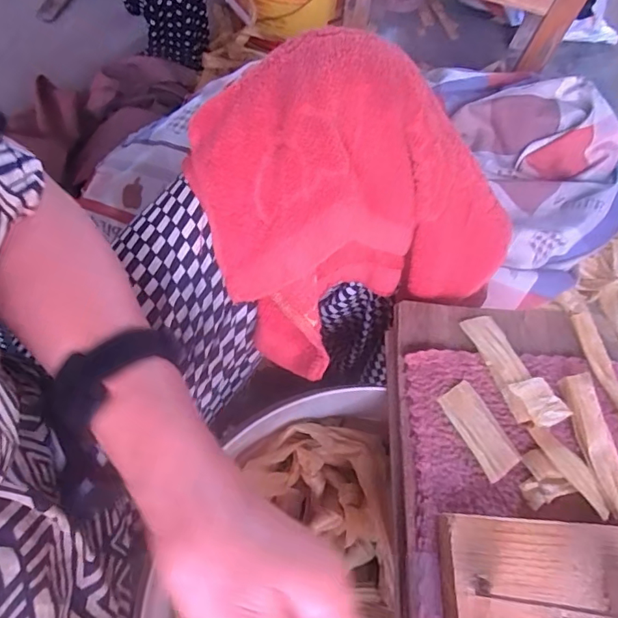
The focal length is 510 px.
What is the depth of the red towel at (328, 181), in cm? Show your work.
Endpoints: (321, 28), (465, 305)
Physical size ≈ 20.9 cm
Size in pixels = √((465 − 321)² + (305 − 28)²) = 312 px
Depth = focal length × physical size ÷ size in pixels = 510 × 20.9 ÷ 312 = 34.2 cm
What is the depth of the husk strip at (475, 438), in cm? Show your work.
Endpoints: (451, 388), (508, 473)
Physical size ≈ 6.6 cm
Size in pixels = √((508 − 451)² + (473 − 388)²) = 102 px
Depth = focal length × physical size ÷ size in pixels = 510 × 6.6 ÷ 102 = 33.0 cm
